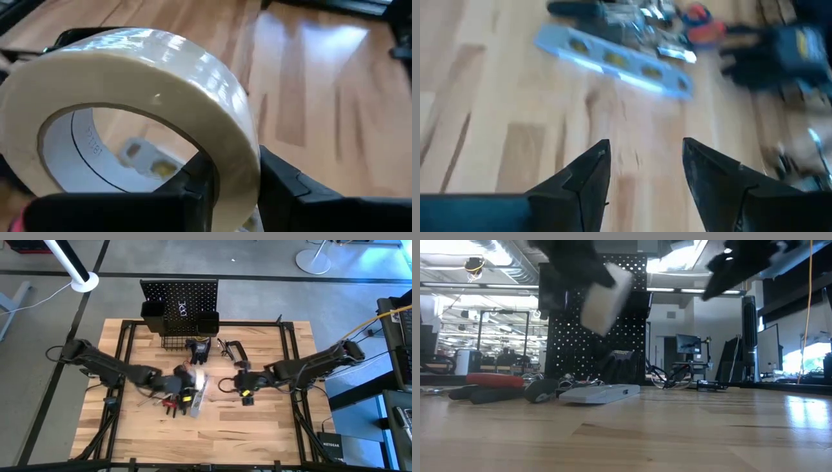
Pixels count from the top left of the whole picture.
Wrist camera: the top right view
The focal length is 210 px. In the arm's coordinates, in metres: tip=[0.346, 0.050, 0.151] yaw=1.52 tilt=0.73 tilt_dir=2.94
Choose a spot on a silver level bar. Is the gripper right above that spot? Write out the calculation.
Silver level bar: at (612, 61)
Where the gripper would land: (616, 174)
Gap right in the image ~ -0.010 m
Gap up in the image ~ 0.149 m
Image right, in the arm's axes = (cos(yaw), sin(yaw)) = (cos(1.52), sin(1.52)) = (0.051, 0.999)
Image up, in the arm's axes = (-sin(yaw), cos(yaw)) = (-0.999, 0.051)
Move = gap right * image right + gap up * image up = -0.010 * (0.051, 0.999) + 0.149 * (-0.999, 0.051) = (-0.149, -0.002) m
Goal = tip + move = (0.346, 0.050) + (-0.149, -0.002) = (0.197, 0.048) m
Length of the move = sqrt((-0.149)**2 + (-0.002)**2) = 0.149 m
Lined up (within 0.02 m)? 0.149 >= 0.02, so no
